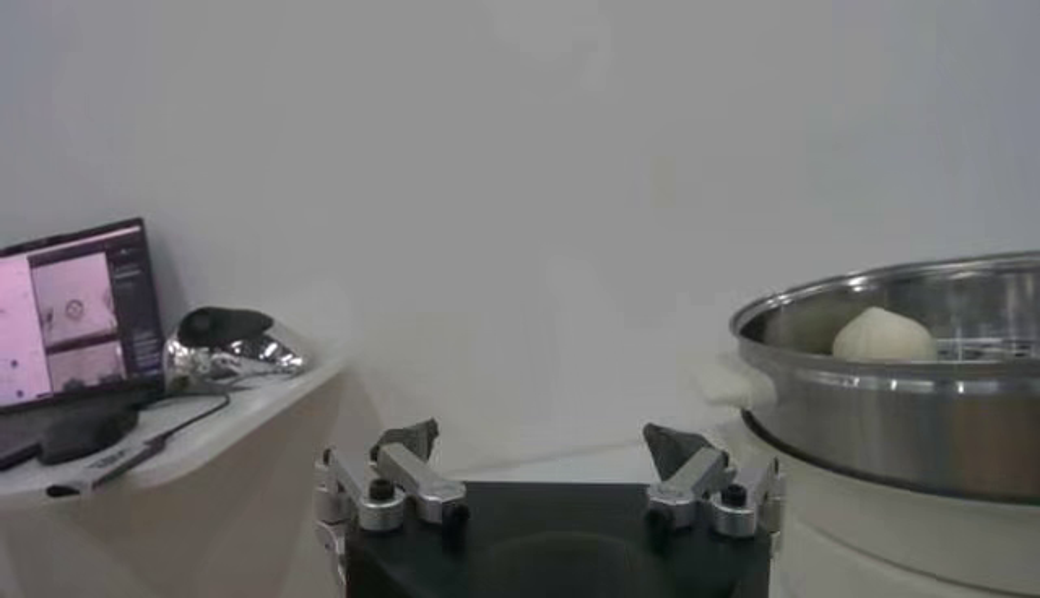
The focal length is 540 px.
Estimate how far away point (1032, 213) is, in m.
0.66
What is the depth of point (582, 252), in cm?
73.3
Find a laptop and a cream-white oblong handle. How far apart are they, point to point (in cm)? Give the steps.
Laptop: at (82, 327), depth ≈ 78.9 cm
Cream-white oblong handle: at (732, 385), depth ≈ 36.7 cm
Offset in the image plane ≈ 79.7 cm
Depth offset = 78.9 - 36.7 = 42.2 cm
Straight-line distance = √(offset in the image plane² + depth offset²) = √(79.7² + 42.2²) = 90.2 cm
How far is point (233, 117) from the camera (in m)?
0.77
